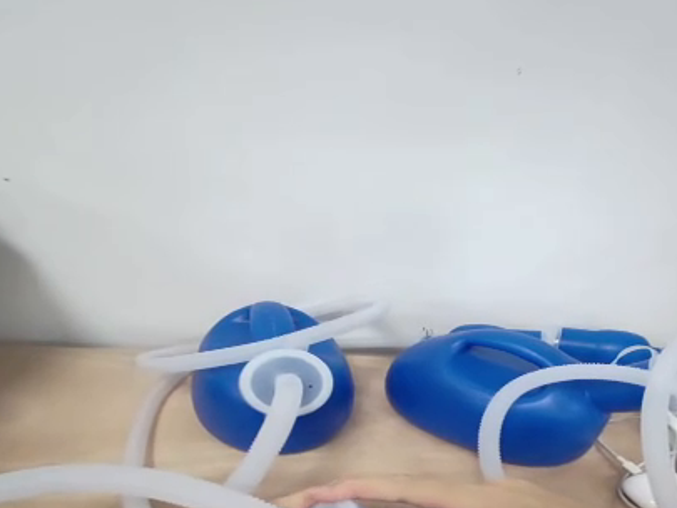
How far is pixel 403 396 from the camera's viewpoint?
464 millimetres

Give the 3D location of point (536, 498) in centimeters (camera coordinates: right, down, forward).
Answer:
(8.7, 14.0, 19.2)

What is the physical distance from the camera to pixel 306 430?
0.418 m

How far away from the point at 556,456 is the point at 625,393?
93mm

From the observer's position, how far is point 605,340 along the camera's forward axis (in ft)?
1.807

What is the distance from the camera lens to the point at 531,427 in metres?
0.375

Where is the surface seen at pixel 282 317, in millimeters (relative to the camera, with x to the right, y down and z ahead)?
(-47, 72, 450)

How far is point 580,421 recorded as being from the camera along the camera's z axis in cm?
37.5

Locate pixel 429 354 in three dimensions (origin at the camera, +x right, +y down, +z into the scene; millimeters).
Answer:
(84, 119, 459)

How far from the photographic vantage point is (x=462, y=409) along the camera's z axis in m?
0.418

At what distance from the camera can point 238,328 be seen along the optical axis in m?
0.493

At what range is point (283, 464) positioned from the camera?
0.401 metres

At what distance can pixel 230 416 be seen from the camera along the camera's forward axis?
403mm
